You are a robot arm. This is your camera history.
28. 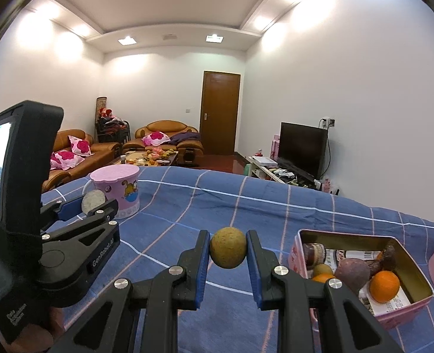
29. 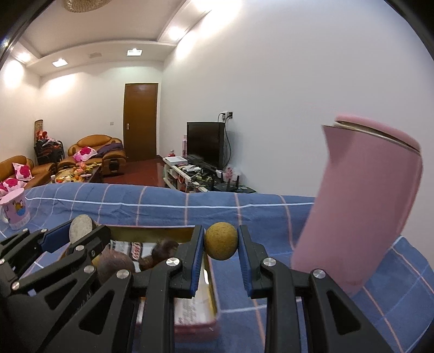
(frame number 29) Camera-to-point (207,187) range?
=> 4.5 feet
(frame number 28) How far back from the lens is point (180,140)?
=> 11.2 feet
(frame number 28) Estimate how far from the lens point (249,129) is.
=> 12.1 feet
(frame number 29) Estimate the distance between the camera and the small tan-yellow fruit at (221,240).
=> 0.3 feet
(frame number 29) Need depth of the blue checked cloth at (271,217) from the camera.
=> 0.9 feet
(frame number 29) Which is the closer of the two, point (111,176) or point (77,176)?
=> point (77,176)
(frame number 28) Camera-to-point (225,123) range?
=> 14.0 feet
